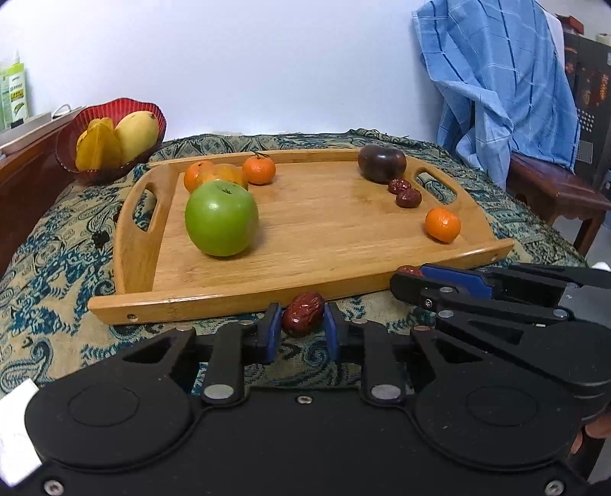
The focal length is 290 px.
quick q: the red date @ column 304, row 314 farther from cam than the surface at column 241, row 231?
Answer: No.
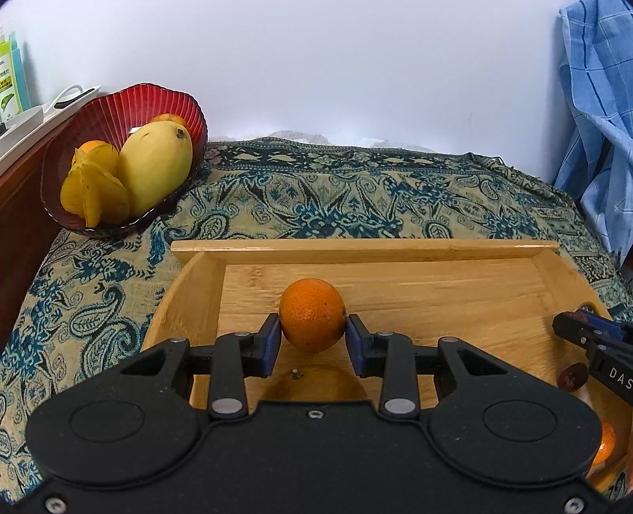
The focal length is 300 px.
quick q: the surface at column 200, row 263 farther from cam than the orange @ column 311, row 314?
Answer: Yes.
